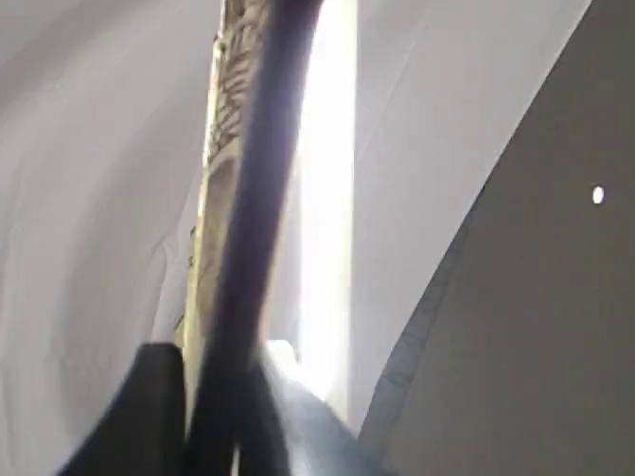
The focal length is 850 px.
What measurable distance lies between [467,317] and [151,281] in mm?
2126

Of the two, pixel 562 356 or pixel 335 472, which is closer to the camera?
pixel 335 472

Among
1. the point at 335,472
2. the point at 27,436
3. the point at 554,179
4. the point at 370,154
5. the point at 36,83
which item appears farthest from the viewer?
the point at 554,179

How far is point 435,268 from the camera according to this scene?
5.357 feet

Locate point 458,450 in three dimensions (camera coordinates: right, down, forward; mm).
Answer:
(556, 855, 3616)

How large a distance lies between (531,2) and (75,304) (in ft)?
2.98

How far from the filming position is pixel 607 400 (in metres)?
3.65

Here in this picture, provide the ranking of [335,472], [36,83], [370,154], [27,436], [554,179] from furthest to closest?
[554,179] > [27,436] > [370,154] > [36,83] > [335,472]

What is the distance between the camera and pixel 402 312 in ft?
5.54

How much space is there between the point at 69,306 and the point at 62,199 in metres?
0.22

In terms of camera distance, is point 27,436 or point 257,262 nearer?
point 257,262

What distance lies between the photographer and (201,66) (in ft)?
4.27

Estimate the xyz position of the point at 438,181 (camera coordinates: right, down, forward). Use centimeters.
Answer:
(20.4, -9.8, 150.1)

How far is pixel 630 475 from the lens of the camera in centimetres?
379.0

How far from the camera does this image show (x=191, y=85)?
4.313ft

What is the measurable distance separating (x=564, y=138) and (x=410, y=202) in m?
1.92

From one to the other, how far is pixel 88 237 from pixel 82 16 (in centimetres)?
38.8

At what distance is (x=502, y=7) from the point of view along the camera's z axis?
4.431ft

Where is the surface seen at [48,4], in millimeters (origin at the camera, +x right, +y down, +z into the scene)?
(-395, -346, 1212)

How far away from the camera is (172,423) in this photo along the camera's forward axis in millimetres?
92

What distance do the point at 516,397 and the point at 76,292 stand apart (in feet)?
8.08

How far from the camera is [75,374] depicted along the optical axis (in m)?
1.58

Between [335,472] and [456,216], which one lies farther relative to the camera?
[456,216]
